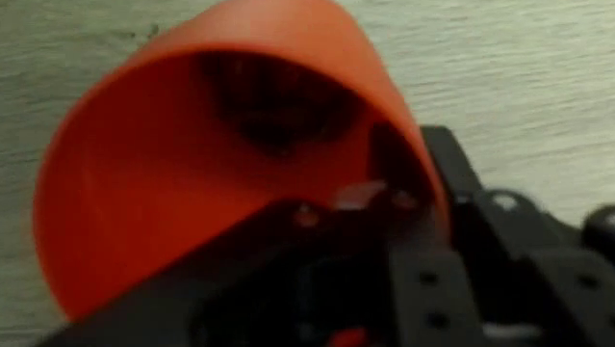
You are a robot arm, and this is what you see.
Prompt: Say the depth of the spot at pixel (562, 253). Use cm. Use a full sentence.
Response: Seen from the camera, the spot at pixel (562, 253) lies at a depth of 10.8cm.

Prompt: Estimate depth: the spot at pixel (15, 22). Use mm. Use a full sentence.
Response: The range from the camera to the spot at pixel (15, 22) is 243mm.

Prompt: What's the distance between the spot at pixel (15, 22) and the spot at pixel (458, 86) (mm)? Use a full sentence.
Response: The Euclidean distance from the spot at pixel (15, 22) to the spot at pixel (458, 86) measures 169mm.

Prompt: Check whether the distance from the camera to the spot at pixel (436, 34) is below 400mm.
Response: yes

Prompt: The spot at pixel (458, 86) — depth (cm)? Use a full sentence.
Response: The spot at pixel (458, 86) lies at roughly 28.2cm from the camera.

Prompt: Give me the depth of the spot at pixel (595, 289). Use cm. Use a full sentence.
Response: The range from the camera to the spot at pixel (595, 289) is 10.0cm.

